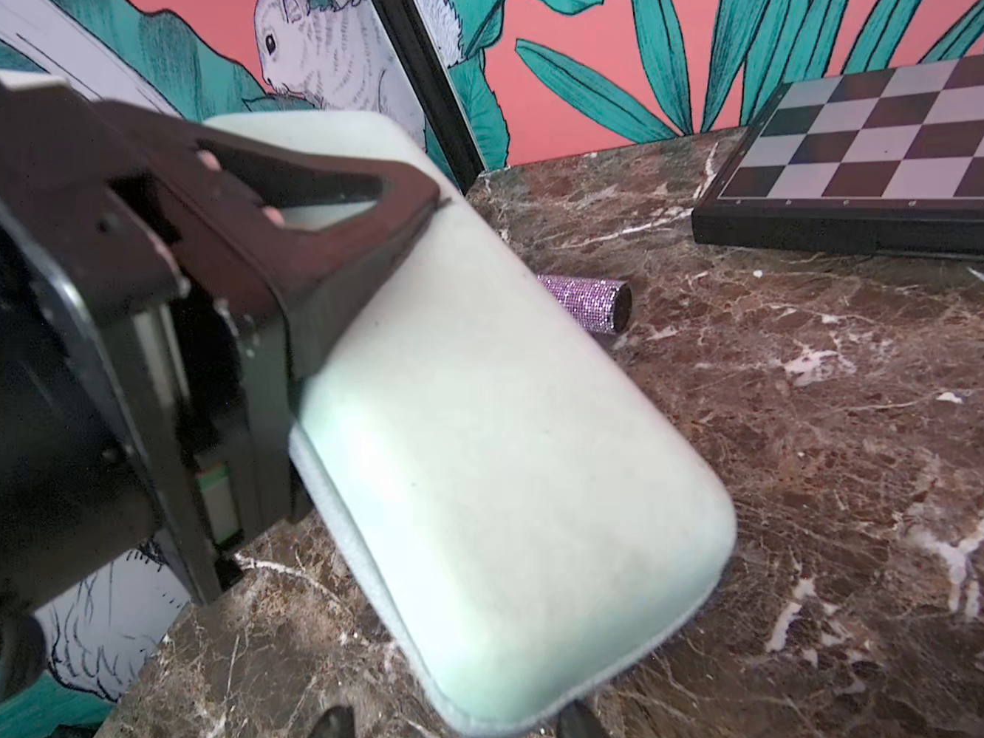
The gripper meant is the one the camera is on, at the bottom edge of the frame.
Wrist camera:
tool tip to the glittery microphone at pixel (595, 301) along axis	309mm.
required lateral move for the glittery microphone at pixel (595, 301)	Right.
the glittery microphone at pixel (595, 301) vertical alignment error from the gripper axis, hand camera	Up by 8mm.
